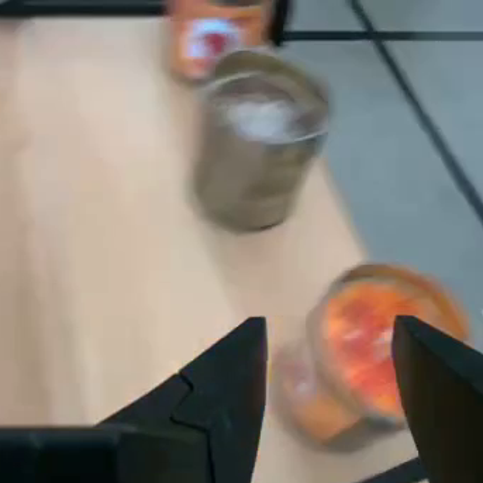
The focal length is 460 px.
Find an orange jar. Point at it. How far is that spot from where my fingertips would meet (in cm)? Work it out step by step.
Where the fingertips would meet: at (329, 333), depth ≈ 10.9 cm
Orange jar: at (218, 27), depth ≈ 32.0 cm
Forward = object depth - fingertip depth = 32.0 - 10.9 = 21.1 cm
Right of the fingertips ≈ -5.7 cm
Down from the fingertips ≈ -18.0 cm
Straight-line distance = √(forward² + right² + down²) = √(21.1² + (-5.7)² + (-18.0)²) = 28.3 cm
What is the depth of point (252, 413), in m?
0.09
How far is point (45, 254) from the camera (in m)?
0.43
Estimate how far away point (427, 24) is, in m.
2.40
